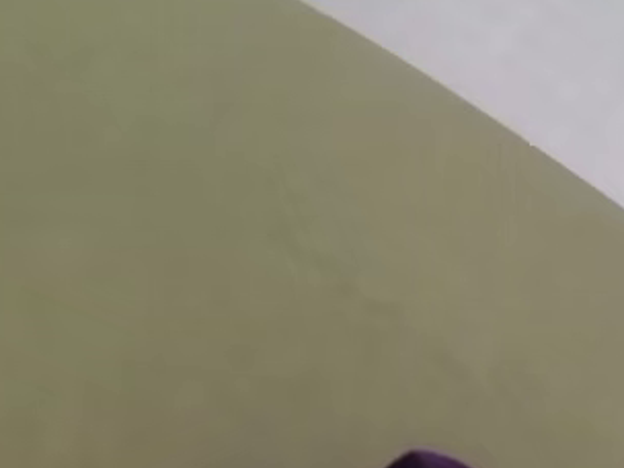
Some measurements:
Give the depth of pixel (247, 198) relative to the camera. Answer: approximately 256 mm
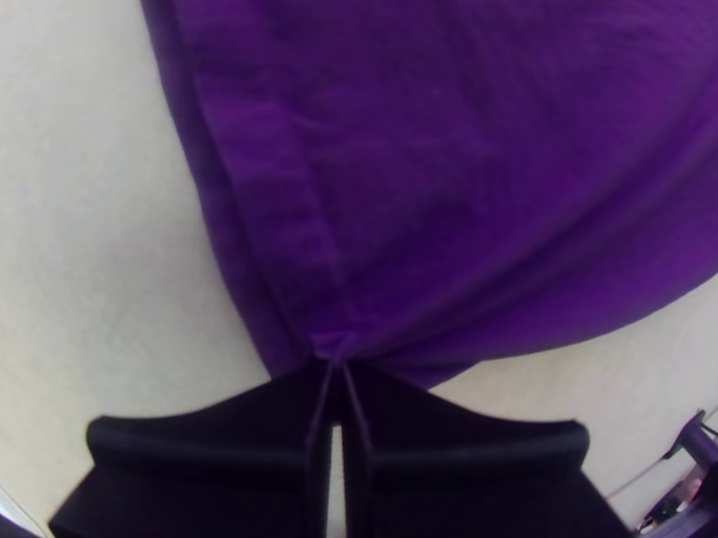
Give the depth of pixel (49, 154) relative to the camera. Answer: approximately 76 mm
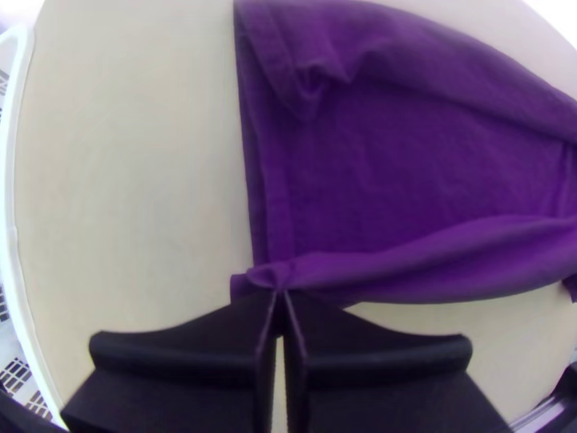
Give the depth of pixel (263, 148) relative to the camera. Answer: approximately 179 mm
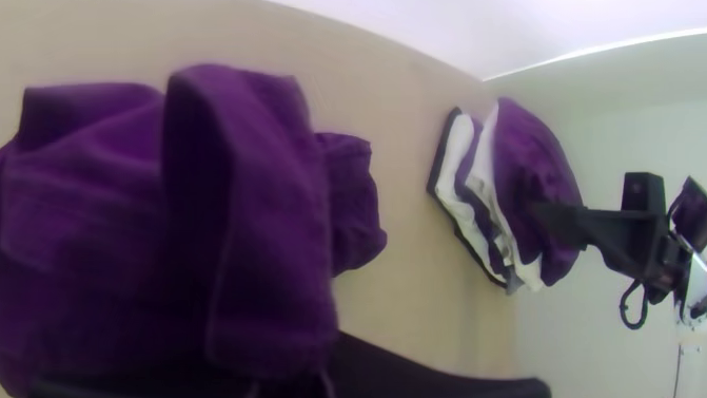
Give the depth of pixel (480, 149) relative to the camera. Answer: approximately 514 mm
